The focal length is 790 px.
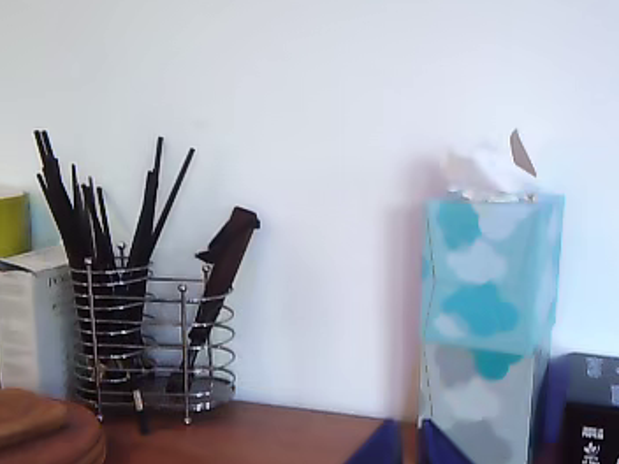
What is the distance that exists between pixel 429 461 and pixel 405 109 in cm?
66.6

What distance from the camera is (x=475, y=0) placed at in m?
0.719

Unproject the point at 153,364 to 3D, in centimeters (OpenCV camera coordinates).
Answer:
(-15.8, 13.6, 82.7)

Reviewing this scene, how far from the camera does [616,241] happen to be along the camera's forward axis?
70.8 centimetres

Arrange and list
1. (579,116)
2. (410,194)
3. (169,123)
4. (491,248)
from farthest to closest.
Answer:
(169,123)
(410,194)
(579,116)
(491,248)

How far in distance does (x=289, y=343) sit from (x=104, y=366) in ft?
0.598

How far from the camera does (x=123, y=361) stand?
810 mm

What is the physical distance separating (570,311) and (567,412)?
0.151 meters

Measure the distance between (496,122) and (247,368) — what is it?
368 mm

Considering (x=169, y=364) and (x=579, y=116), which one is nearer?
(x=579, y=116)

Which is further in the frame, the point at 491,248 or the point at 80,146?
the point at 80,146

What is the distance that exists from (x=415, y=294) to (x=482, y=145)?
160 millimetres

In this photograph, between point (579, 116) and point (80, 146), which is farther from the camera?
point (80, 146)

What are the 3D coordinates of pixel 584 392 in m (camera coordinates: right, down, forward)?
(0.222, 0.130, 0.619)

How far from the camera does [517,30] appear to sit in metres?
0.710

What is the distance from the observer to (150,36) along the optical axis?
833mm

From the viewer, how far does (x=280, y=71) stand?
0.792m

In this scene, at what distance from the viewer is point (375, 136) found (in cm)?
77.0

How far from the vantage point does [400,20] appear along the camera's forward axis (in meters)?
0.745

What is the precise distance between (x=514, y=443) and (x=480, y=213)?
0.648ft

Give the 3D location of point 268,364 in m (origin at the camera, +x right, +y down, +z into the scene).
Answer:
(-0.044, 0.141, 0.848)

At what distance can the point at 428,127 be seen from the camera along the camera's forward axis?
750mm

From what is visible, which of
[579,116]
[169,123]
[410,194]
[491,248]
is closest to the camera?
[491,248]
